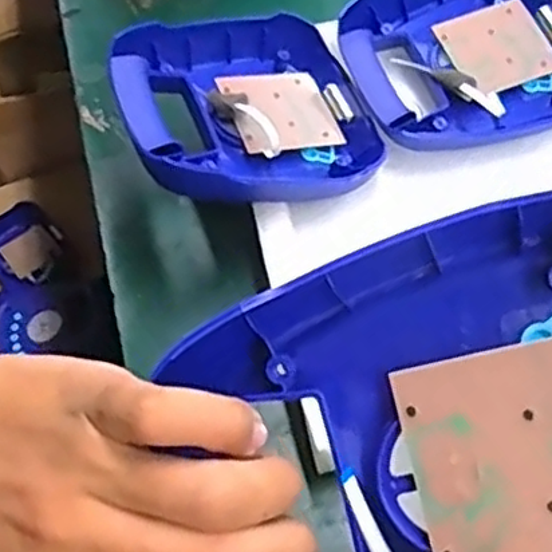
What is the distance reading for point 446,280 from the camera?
11.18 inches

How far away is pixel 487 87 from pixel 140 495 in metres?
0.453

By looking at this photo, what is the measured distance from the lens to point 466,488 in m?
0.273

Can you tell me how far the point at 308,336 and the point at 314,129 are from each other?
1.060ft

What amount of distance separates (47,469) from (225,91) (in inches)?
14.59

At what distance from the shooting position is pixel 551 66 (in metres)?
0.607

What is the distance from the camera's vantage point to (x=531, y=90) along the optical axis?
0.611 meters

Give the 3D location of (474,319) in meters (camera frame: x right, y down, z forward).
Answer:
(0.070, 0.015, 0.280)

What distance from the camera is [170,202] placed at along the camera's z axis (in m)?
0.608

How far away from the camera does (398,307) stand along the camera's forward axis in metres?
0.287

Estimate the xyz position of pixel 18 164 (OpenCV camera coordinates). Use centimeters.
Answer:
(-45.5, -20.1, 143.9)

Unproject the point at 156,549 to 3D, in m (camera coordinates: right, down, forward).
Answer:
(-0.036, 0.082, 0.253)

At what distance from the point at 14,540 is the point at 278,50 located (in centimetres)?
45.3

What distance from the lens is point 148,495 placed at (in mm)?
253

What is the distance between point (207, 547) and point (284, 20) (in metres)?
0.474

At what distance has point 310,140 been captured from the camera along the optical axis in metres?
0.583

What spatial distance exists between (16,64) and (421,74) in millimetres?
1214

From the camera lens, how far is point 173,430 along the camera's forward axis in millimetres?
251
